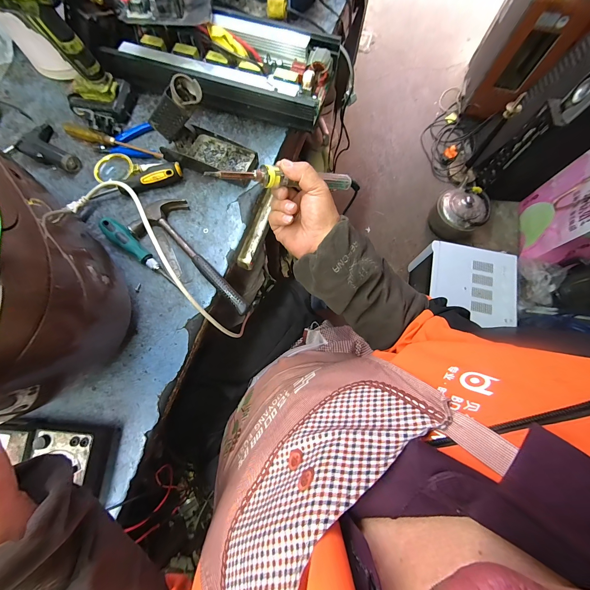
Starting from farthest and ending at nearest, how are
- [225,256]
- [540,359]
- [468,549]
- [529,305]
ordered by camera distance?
[529,305] → [225,256] → [540,359] → [468,549]

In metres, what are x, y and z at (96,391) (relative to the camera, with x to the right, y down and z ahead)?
(-0.297, 0.144, 0.394)

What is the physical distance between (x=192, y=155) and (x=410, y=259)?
1157 millimetres

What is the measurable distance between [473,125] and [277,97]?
1589mm

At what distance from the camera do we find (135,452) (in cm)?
37.3

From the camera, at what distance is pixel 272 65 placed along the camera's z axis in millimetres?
513

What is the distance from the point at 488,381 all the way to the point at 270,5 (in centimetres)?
81.0

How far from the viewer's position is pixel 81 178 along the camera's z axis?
0.49m

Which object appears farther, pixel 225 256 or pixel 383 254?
pixel 383 254

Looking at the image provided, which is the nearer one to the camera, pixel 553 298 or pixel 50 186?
pixel 50 186

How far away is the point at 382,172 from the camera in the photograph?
4.837 feet

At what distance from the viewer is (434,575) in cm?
15.1

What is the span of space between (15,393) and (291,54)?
71.4cm

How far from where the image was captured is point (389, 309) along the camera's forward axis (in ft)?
1.20

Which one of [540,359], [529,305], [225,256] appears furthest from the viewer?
[529,305]

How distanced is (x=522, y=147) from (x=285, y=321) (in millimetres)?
1411

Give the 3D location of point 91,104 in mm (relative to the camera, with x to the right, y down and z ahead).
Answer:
(-389, -363, 501)

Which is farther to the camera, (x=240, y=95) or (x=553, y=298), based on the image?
(x=553, y=298)

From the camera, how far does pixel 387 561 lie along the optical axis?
0.545ft

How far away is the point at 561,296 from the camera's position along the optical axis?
120.5 cm

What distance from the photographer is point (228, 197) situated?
482 millimetres

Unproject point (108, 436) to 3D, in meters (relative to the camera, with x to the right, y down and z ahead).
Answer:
(-0.266, 0.202, 0.375)

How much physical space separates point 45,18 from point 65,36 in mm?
24
